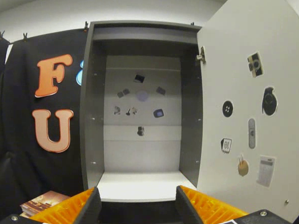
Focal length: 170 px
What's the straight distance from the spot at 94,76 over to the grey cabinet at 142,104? 0.279 m
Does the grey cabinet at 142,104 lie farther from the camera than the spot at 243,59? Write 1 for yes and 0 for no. 1
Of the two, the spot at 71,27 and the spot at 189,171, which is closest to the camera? the spot at 189,171
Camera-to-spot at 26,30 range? 0.945 m
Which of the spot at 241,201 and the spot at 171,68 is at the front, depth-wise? the spot at 241,201
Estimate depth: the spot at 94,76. 0.517 m
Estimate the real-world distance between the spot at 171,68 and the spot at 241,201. 0.691 m
